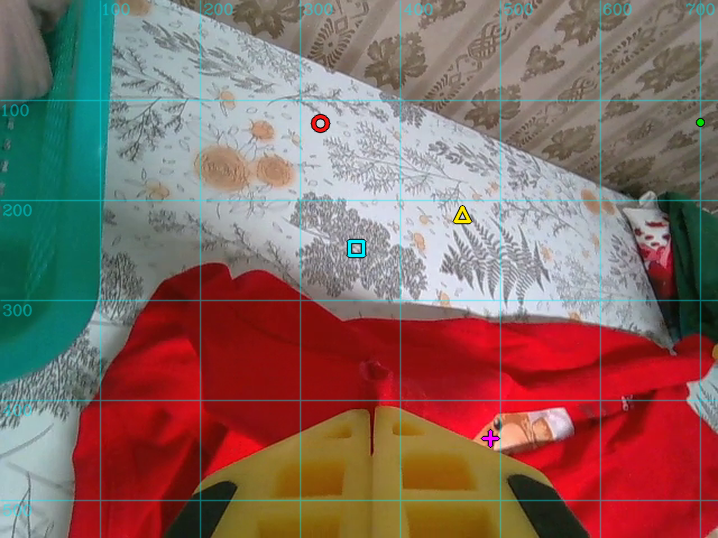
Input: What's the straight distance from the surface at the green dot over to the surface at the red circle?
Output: 51.3cm.
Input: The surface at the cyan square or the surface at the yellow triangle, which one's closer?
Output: The surface at the cyan square.
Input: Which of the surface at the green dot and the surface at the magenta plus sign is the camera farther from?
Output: The surface at the green dot.
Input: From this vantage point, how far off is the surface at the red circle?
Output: 39.6cm.
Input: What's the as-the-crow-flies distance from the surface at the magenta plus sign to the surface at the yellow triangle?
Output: 21.6cm.
